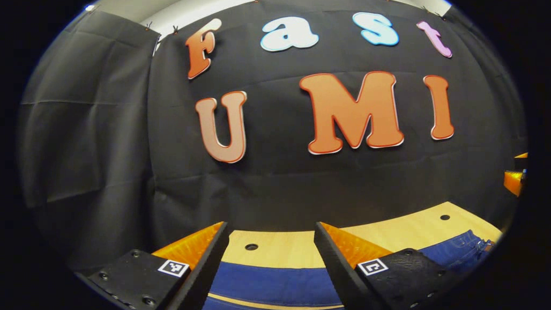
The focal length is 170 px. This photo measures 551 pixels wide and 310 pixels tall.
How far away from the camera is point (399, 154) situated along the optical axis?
0.563m

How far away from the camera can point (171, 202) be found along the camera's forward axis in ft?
2.694

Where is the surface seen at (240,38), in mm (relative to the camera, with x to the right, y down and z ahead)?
(-169, -662, 659)

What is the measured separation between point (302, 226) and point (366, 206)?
1.072ft

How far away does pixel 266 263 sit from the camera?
527 millimetres

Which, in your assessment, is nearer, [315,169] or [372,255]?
[372,255]

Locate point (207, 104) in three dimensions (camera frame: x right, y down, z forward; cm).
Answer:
(-32.5, -27.2, 74.6)

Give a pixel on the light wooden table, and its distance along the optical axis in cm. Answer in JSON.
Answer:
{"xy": [399, 230], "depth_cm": 56.6}

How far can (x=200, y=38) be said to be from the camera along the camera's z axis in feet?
2.275

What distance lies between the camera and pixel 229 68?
27.76 inches

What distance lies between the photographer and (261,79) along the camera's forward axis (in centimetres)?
66.6

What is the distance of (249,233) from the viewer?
31.36 inches

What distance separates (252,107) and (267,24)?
0.521 m

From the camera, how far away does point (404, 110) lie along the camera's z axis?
52.0cm

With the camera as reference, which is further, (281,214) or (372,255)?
(281,214)

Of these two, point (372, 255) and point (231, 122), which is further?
point (231, 122)

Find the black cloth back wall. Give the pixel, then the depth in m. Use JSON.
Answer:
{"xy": [276, 179], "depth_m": 0.750}

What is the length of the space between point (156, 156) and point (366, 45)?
1214 millimetres

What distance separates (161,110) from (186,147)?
0.927 ft

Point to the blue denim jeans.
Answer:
[270, 289]
